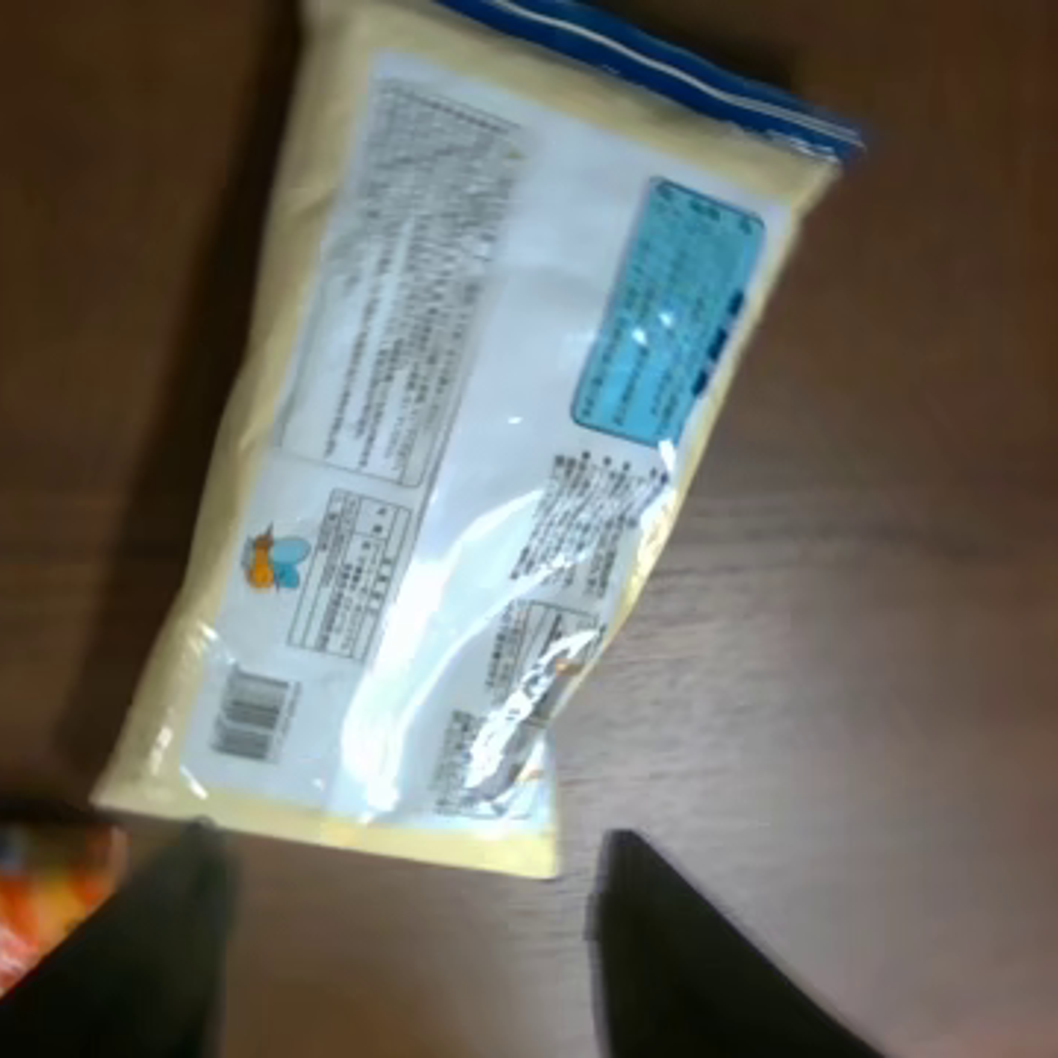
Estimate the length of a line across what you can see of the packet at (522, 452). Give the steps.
Actual size ≈ 11.7 cm
Endpoints: (241, 378), (684, 496)
Apparent size = √((684 − 241)² + (496 − 378)²) = 458 px
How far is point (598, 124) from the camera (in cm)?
21.3
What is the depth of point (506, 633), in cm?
25.1
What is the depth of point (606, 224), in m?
0.220
